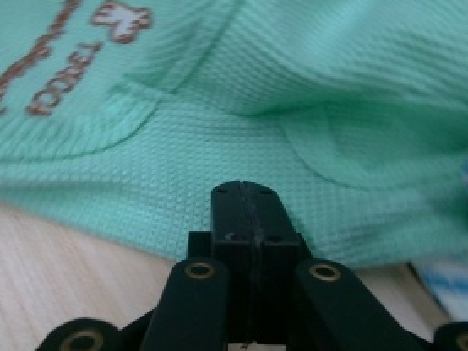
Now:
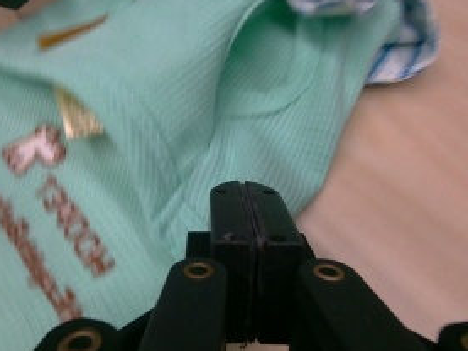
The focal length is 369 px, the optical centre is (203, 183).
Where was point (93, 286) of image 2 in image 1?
hidden
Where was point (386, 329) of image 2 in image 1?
on the gripper
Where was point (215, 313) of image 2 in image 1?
on the gripper
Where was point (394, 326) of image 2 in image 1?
on the gripper
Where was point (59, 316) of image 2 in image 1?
hidden
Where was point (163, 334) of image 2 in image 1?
on the gripper
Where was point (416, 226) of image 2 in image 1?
out of view
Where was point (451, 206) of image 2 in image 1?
out of view
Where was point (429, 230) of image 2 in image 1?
out of view
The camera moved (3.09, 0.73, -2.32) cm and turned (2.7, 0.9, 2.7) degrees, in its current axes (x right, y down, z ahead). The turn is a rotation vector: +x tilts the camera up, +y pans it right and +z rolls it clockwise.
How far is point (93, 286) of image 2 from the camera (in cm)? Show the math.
In image 1: hidden, so can't triangulate
Depth ≈ 12.6 cm
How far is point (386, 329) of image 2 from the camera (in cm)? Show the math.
In image 1: it moves with the camera, so can't triangulate
Depth ≈ 5.4 cm
